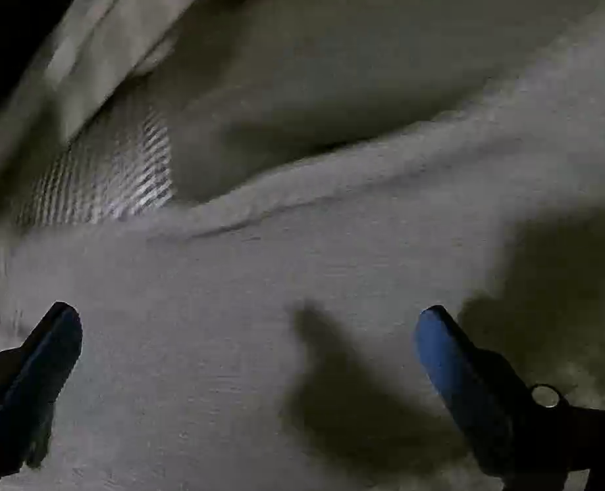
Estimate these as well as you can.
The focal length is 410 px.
Not the pixel distance, the real one: how far is the spot at pixel x=102, y=380 from the spot at pixel x=411, y=369? (in centimeters) Answer in a sentence.
Measured point to point, the spot at pixel x=102, y=380 and the spot at pixel x=411, y=369 are 22.3 centimeters apart.
Along the camera's viewing axis, how much farther is the spot at pixel x=303, y=303 than the spot at pixel x=411, y=369? (in centimeters) Answer in a sentence.
Along the viewing axis, the spot at pixel x=303, y=303 lies beyond the spot at pixel x=411, y=369 by 4.4 centimeters.
From the spot at pixel x=361, y=207, how far is the spot at pixel x=303, y=303? (in centimeters) Answer in a sentence.
A straight line from the spot at pixel x=361, y=207 to the spot at pixel x=303, y=303 would be 6.7 centimeters long.
Tell me how far into the scene the spot at pixel x=361, y=207 sits, measured from the camera. (in centimeters) Answer in a sentence.
Seen from the camera, the spot at pixel x=361, y=207 lies at a depth of 24.4 centimeters.
Now find how far the spot at pixel x=107, y=321 is from the spot at pixel x=555, y=151. (in centimeters) Answer in a sentence.
Taking depth into account, the spot at pixel x=555, y=151 and the spot at pixel x=107, y=321 are 33.7 centimeters apart.
How far away from the viewer does the spot at pixel x=102, y=380 sit? (in centimeters) Answer in a sentence.
Measured from the camera, the spot at pixel x=102, y=380 is 27.1 centimeters away.
Depth of the spot at pixel x=555, y=151 from the viewer? (in centimeters) Answer in a sentence.
The distance from the camera to the spot at pixel x=555, y=151 is 19.7 centimeters.
How far into the scene is the spot at pixel x=365, y=158, counting from the camera? (in centimeters) Answer in a sentence.
In this image, the depth of the spot at pixel x=365, y=158 is roughly 21.3 centimeters.
